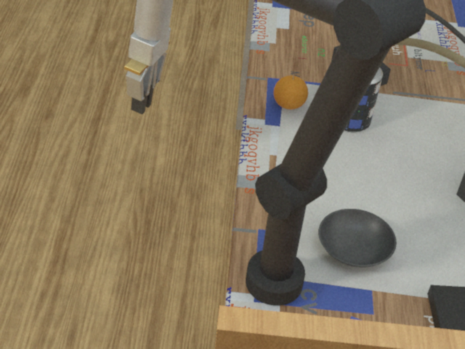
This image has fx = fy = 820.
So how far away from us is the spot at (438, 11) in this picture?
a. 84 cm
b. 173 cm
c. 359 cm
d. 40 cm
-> b. 173 cm
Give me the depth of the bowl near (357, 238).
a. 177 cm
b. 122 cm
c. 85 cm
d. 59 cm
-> b. 122 cm
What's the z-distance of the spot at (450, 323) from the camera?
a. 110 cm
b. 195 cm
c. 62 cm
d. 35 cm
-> a. 110 cm
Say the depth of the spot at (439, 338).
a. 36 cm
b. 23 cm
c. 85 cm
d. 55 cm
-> d. 55 cm
